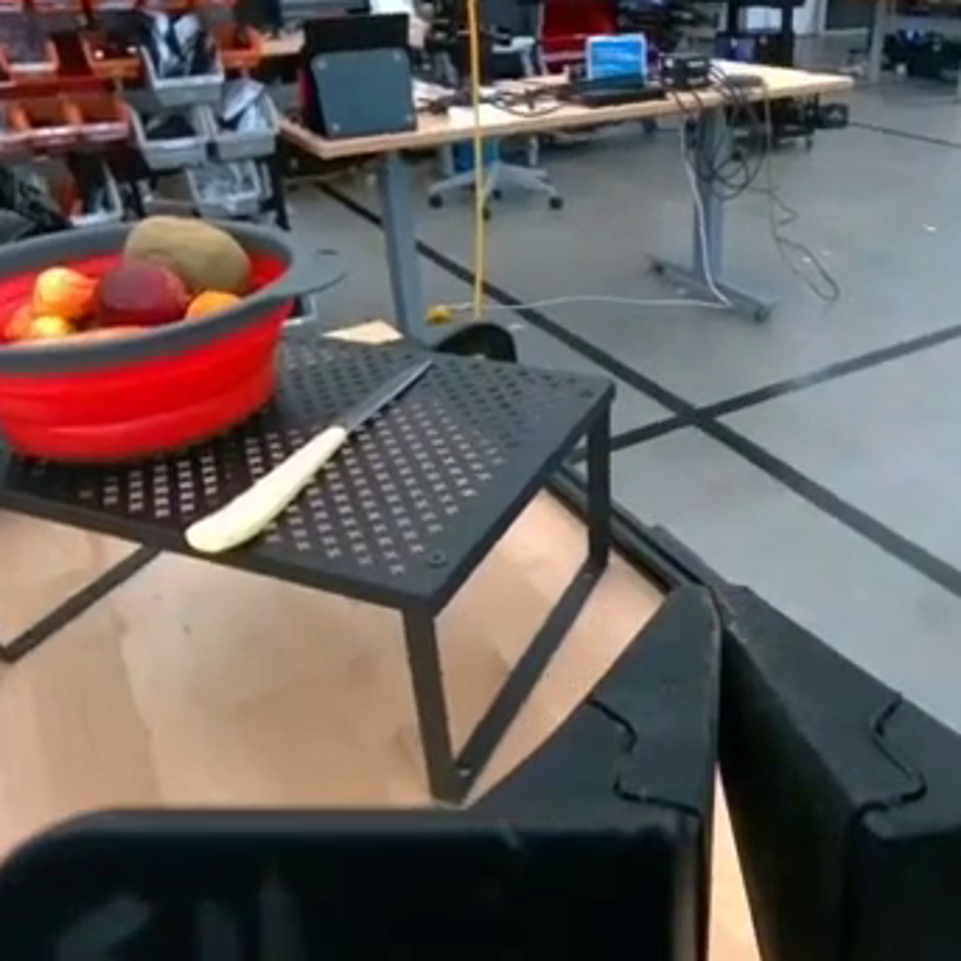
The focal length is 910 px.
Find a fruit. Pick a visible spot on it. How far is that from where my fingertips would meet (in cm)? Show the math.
Where the fingertips would meet: at (704, 624), depth ≈ 10.9 cm
Fruit: at (138, 275), depth ≈ 47.9 cm
Ahead = object depth − fingertip depth = 47.9 − 10.9 = 37.0 cm
Right of the fingertips ≈ -26.5 cm
Down from the fingertips ≈ -12.2 cm
Straight-line distance = √(ahead² + right² + down²) = √(37.0² + (-26.5)² + (-12.2)²) = 47.1 cm
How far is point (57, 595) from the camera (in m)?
0.589
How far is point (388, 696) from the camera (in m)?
0.510
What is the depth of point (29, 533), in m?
0.653
